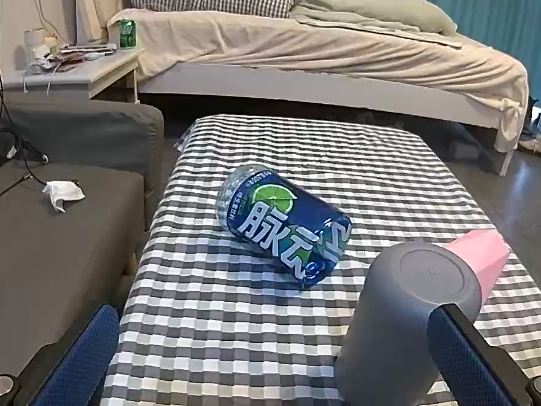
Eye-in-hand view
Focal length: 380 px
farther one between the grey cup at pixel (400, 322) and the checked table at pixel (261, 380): The checked table
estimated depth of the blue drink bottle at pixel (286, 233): 29.7 cm
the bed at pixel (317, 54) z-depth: 149.6 cm
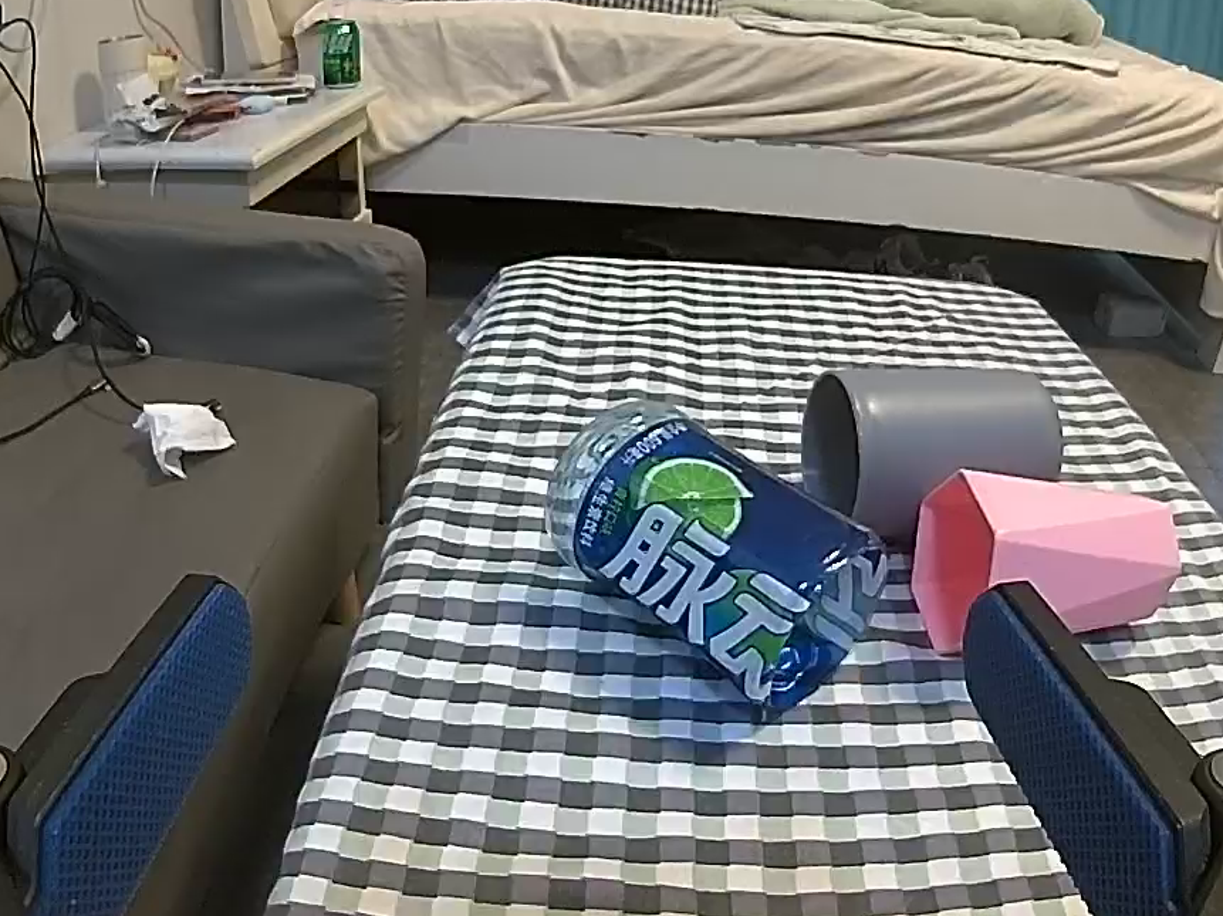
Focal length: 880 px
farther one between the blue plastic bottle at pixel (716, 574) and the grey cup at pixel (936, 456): The grey cup
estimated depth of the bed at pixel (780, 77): 148.5 cm
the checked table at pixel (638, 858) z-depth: 22.1 cm
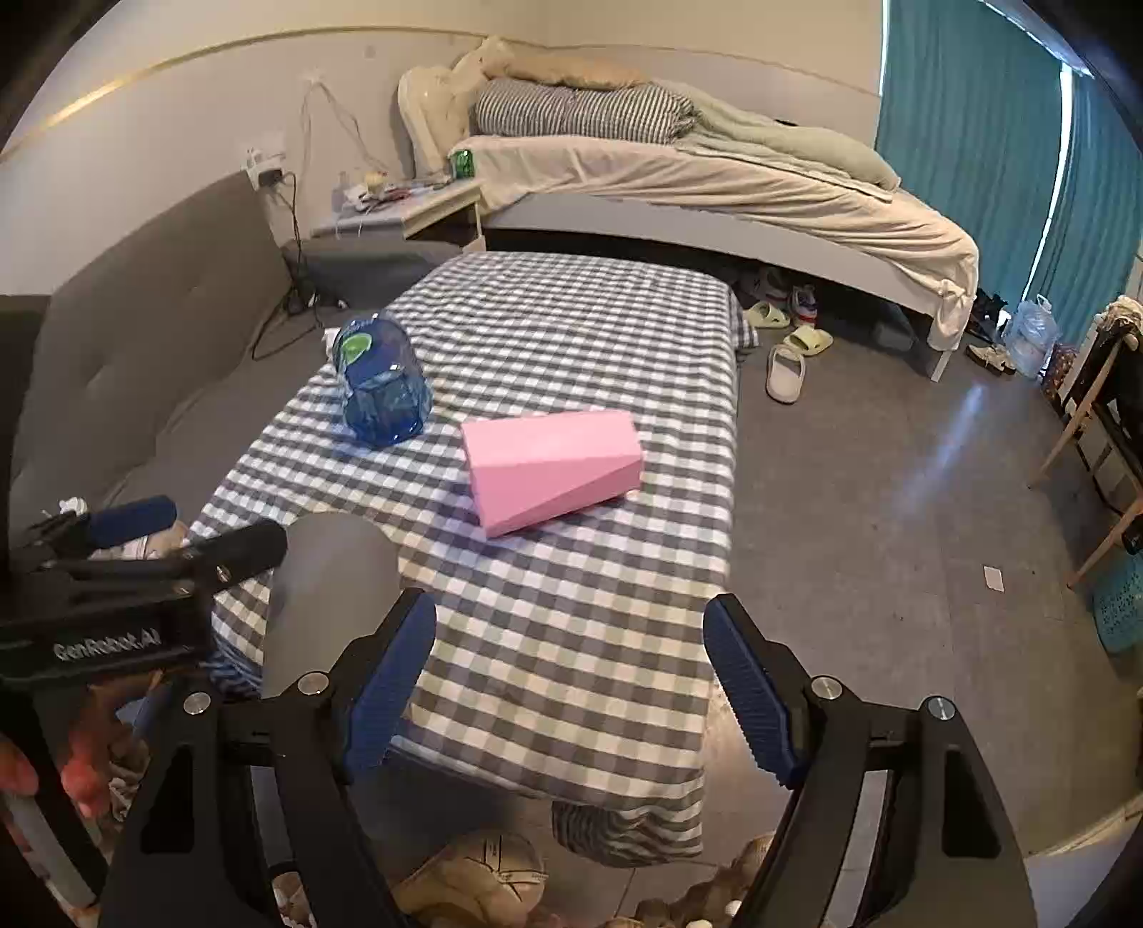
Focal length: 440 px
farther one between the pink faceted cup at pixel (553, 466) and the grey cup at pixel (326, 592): The pink faceted cup
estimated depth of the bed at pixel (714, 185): 113.5 cm
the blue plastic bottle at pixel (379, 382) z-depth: 27.9 cm
